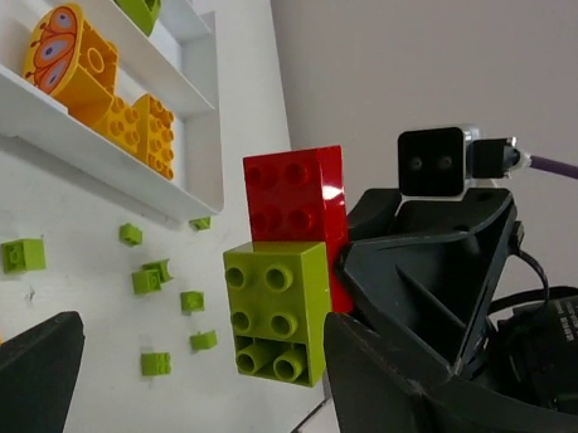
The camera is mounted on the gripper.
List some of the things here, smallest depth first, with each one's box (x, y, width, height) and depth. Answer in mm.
orange toy block: [23, 4, 95, 123]; 249 mm
orange toy block: [93, 96, 47, 59]; 311 mm
small green block: [118, 223, 24, 24]; 336 mm
small green block: [141, 352, 30, 24]; 337 mm
small green block: [132, 269, 29, 26]; 341 mm
small green block: [142, 258, 31, 25]; 352 mm
orange toy block: [133, 94, 41, 86]; 358 mm
small green block: [180, 291, 25, 22]; 402 mm
small green block: [190, 330, 28, 21]; 406 mm

